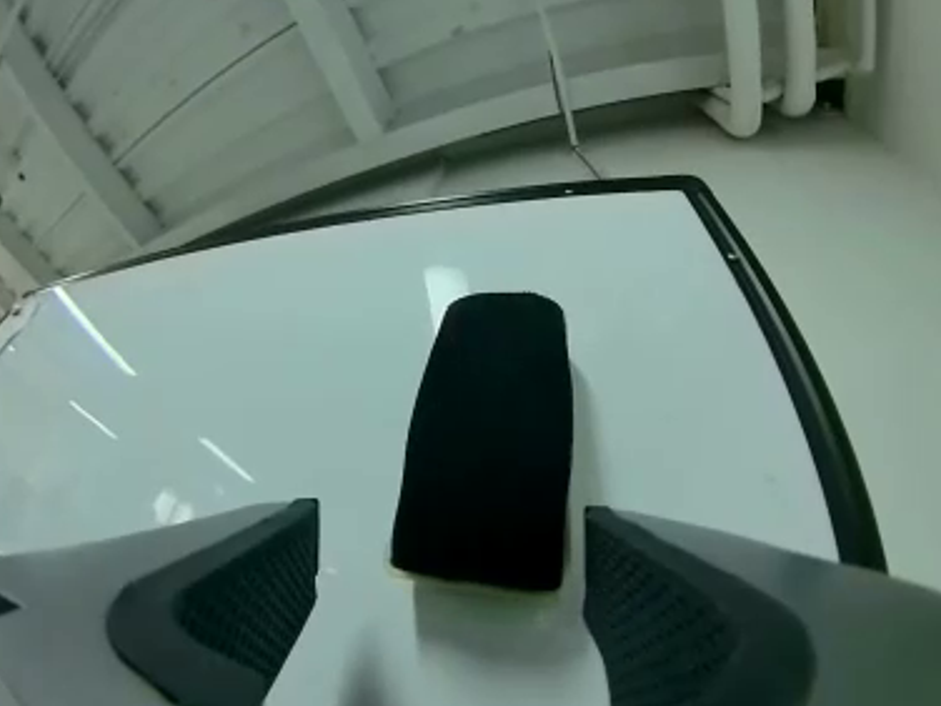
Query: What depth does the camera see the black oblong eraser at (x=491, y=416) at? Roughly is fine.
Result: 13 centimeters
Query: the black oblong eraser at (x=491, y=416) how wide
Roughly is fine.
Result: 6 centimeters
